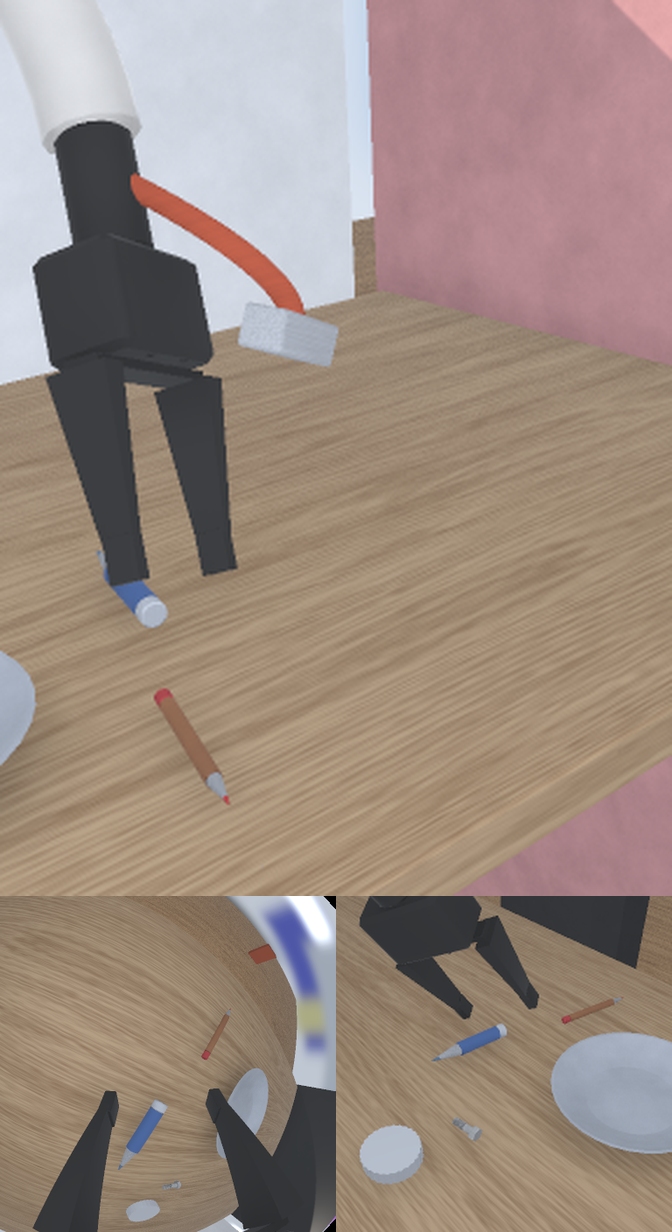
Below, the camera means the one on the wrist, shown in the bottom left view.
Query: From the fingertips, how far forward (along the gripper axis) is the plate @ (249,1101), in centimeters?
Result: 7
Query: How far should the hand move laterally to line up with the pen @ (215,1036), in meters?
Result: 0.07 to the right
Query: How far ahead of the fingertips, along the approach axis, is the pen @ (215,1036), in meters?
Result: 0.07
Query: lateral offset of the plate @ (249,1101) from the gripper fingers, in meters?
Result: 0.17 to the right
